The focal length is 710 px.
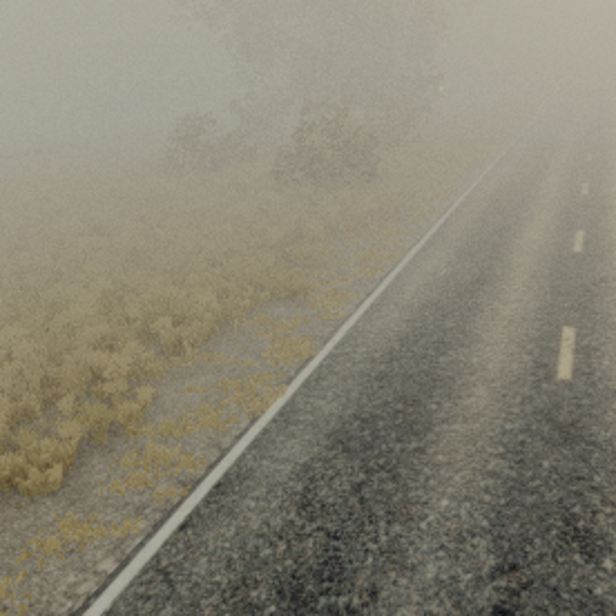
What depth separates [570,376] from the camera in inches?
416

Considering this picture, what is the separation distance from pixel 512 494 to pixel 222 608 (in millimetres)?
3356

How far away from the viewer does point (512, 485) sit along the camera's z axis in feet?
25.7

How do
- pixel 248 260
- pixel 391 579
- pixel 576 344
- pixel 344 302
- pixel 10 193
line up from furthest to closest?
1. pixel 10 193
2. pixel 248 260
3. pixel 344 302
4. pixel 576 344
5. pixel 391 579

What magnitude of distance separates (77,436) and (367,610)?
4.92m

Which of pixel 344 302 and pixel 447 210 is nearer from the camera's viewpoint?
pixel 344 302

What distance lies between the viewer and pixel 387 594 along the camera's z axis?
6171 millimetres

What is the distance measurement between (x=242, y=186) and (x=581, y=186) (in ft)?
41.8

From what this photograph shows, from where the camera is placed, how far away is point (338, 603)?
6070 millimetres

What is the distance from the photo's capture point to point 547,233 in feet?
62.7

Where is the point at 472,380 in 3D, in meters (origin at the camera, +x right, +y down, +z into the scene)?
(2.26, 1.08, 10.56)

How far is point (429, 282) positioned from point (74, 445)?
8.97 m

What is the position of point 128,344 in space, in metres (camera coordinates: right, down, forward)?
(-3.22, 0.67, 12.34)

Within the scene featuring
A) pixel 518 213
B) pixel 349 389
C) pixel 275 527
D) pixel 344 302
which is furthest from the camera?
pixel 518 213

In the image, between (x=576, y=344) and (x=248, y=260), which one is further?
(x=248, y=260)

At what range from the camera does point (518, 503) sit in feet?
24.7

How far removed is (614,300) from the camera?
13.8 meters

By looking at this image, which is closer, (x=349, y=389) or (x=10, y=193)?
(x=349, y=389)
